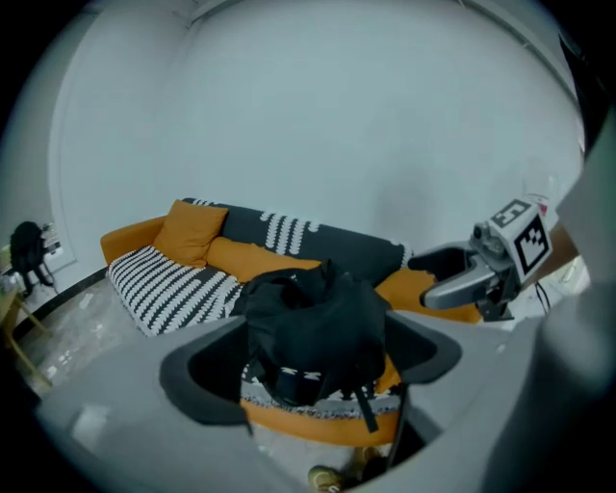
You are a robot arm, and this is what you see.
<question>Looking at this photo, what's the depth of point column 348, row 185?</question>
<answer>About 618 millimetres.</answer>
<question>Quick one: depth of point column 361, row 241?</question>
<answer>653 millimetres from the camera.</answer>
<question>Estimate how far from the lens point column 445, row 236 is.</question>
<answer>It's 573 millimetres away.</answer>
<question>If I'm looking through this camera, how far away is point column 298, row 197?</question>
<answer>693 millimetres from the camera.</answer>
<question>If you stretched a string from point column 350, row 153 straight to point column 348, row 185, how long would it be?</question>
<answer>My estimate is 143 millimetres.</answer>
<question>What's the z-distance of point column 300, row 111 from the camera?</question>
<answer>The depth is 541 millimetres.</answer>
